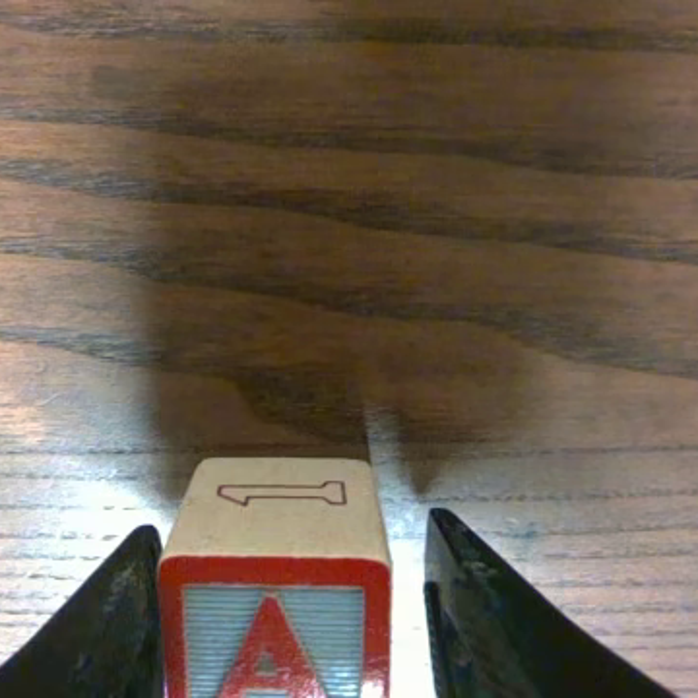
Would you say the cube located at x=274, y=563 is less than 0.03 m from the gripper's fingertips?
Yep
